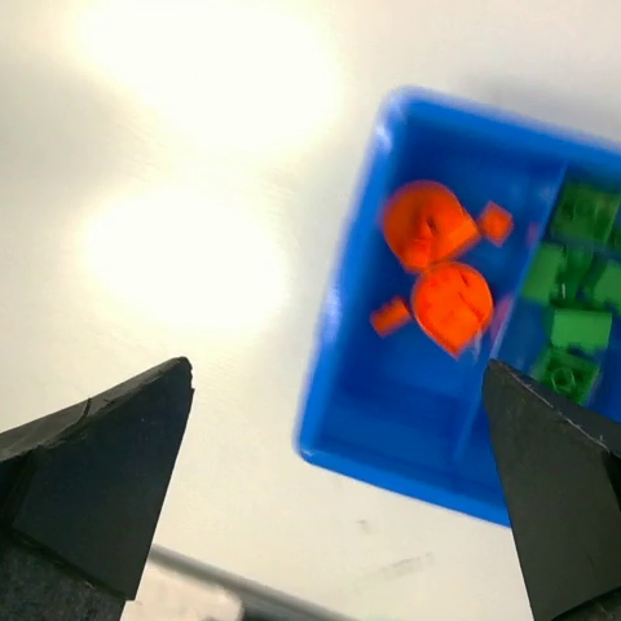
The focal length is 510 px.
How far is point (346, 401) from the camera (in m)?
0.336
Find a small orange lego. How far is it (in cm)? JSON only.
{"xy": [493, 220], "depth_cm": 30.3}
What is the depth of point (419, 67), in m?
0.298
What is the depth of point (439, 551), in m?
0.379
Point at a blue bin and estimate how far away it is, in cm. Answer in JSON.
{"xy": [392, 413], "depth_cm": 34.0}
